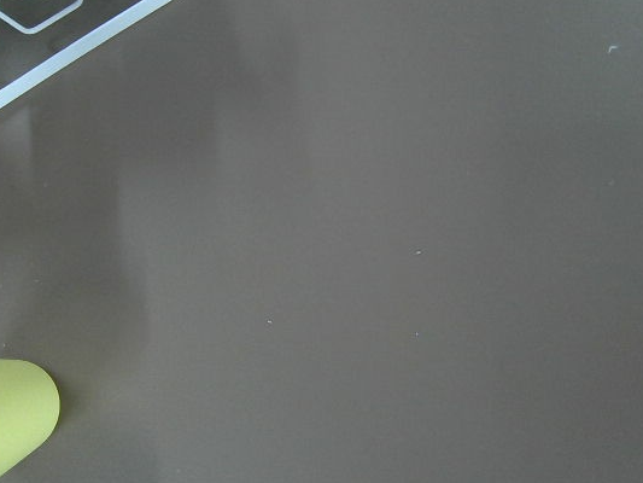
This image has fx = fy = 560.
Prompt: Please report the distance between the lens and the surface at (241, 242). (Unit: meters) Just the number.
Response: 0.359

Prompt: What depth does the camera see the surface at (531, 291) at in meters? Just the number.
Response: 0.344

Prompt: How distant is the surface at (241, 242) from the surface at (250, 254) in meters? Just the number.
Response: 0.010

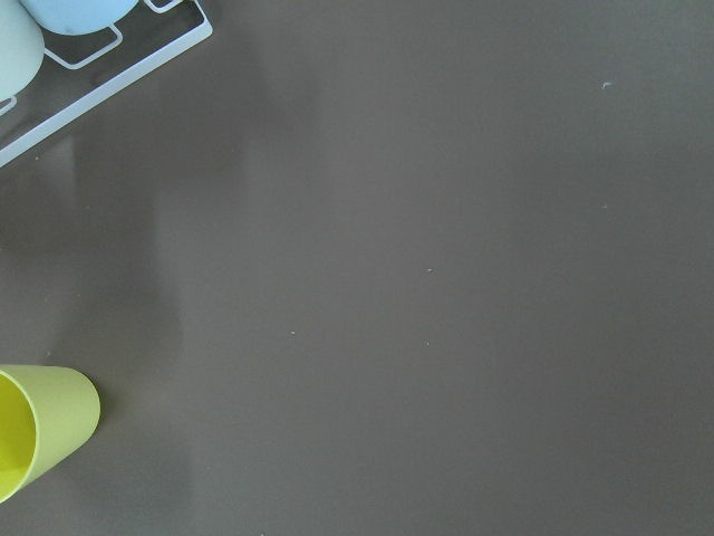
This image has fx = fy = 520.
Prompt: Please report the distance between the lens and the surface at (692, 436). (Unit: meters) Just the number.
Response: 0.339

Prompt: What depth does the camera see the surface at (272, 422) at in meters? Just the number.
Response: 0.352

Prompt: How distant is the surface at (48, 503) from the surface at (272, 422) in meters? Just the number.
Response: 0.165

